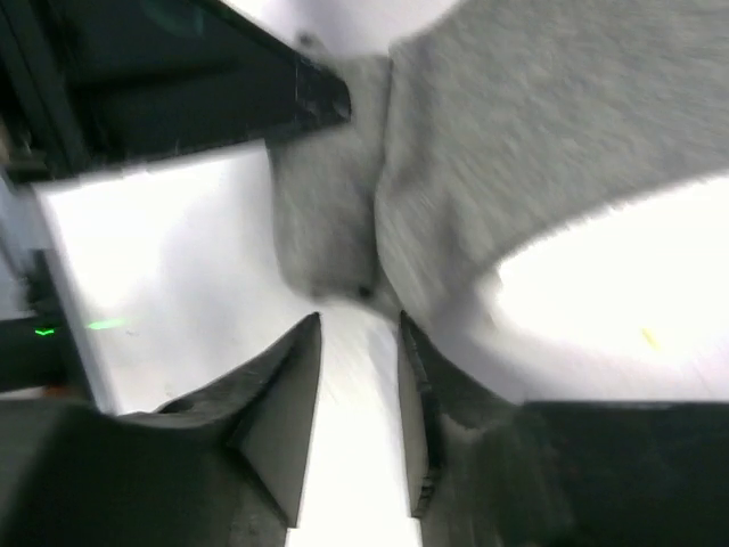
Question: Give the depth of the spot at column 662, row 528 relative to the camera. Use mm.
Answer: 29 millimetres

Question: Give the depth of the spot at column 469, row 168 relative to the camera. Use mm.
Answer: 132 millimetres

Question: Give the depth of the spot at column 411, row 328 relative to the camera. Use mm.
Answer: 128 millimetres

Question: Give the depth of the spot at column 411, row 209 relative to the camera. Use mm.
Answer: 135 millimetres

Question: Give the depth of the spot at column 240, row 394 relative to the camera. Use mm.
Answer: 82 millimetres

